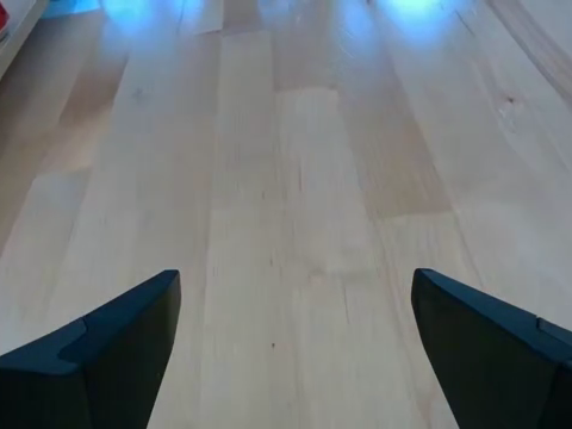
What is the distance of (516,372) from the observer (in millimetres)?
70

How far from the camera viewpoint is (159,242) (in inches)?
9.08

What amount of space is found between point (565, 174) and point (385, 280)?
0.415 feet

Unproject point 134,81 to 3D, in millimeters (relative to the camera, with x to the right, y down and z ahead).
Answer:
(-137, -120, 337)

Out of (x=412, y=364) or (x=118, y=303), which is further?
(x=412, y=364)

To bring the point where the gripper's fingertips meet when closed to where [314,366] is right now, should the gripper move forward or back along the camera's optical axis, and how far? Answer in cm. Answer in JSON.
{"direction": "forward", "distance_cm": 7.1}

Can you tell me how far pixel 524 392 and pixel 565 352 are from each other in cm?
1.0

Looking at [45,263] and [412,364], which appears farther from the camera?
[45,263]

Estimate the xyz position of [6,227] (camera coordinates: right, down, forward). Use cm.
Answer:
(-19.3, 0.9, 24.9)

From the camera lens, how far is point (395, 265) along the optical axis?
0.685 ft

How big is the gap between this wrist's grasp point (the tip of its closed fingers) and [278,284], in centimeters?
10.0

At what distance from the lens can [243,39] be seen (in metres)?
0.36

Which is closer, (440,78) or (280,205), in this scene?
(280,205)

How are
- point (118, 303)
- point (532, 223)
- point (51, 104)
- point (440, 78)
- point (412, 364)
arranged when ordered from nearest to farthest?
point (118, 303)
point (412, 364)
point (532, 223)
point (440, 78)
point (51, 104)

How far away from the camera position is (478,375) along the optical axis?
3.16 inches

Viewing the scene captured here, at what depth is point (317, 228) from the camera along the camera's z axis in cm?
22.7

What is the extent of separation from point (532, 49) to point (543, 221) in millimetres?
162

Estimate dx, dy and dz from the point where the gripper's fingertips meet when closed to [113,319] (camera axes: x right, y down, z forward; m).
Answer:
(-0.034, 0.000, -0.039)

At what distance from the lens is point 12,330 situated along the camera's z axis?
0.20 meters

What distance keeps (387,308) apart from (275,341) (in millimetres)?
58

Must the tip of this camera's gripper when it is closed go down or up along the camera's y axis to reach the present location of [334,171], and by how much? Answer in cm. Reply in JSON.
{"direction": "up", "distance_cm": 4.8}

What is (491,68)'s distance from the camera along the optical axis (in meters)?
0.30

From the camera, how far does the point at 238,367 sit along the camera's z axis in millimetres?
183

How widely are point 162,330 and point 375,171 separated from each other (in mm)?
189

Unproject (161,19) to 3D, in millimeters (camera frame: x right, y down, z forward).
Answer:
(-133, -207, 401)

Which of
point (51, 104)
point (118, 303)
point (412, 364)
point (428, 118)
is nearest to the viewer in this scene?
point (118, 303)

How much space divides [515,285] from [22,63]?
1.543 feet
